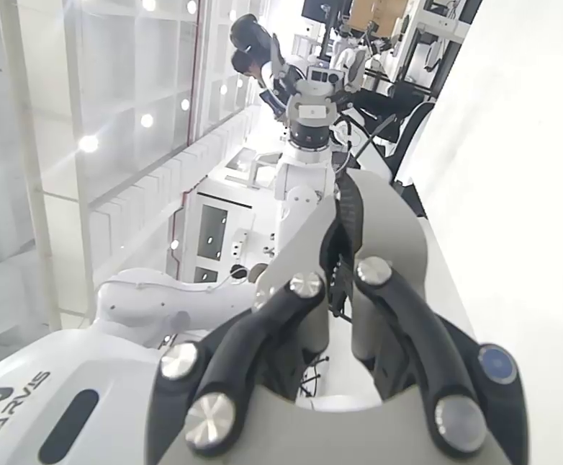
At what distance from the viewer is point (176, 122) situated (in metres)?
5.464

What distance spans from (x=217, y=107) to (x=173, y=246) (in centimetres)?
251.3

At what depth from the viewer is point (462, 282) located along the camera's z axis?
0.338m

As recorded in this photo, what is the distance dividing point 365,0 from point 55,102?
11.004 ft

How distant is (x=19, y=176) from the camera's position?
13.444ft

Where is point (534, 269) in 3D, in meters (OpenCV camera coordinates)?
(0.206, 0.032, 0.226)

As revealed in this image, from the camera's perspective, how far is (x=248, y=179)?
600.7 centimetres

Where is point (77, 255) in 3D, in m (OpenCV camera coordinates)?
(-2.254, 0.210, 4.515)

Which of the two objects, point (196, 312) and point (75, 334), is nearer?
point (75, 334)

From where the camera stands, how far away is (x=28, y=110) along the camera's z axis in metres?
3.738

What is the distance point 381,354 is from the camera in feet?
0.286

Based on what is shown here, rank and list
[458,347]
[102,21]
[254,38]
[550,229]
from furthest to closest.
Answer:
[102,21], [254,38], [550,229], [458,347]

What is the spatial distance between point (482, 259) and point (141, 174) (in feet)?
17.313

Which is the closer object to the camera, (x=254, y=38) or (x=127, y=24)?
(x=254, y=38)

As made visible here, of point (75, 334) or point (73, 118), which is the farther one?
point (73, 118)

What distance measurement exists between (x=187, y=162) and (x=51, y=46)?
2193 mm

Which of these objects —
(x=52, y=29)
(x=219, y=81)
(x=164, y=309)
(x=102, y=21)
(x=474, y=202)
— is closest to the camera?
(x=474, y=202)

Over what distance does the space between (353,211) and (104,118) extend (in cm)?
488.2

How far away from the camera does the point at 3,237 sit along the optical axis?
4242 millimetres

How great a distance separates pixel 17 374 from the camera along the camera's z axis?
452 mm

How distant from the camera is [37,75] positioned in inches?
140.33

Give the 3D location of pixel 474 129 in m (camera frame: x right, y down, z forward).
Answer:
(0.257, -0.138, 0.371)

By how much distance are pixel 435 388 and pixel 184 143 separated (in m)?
6.008
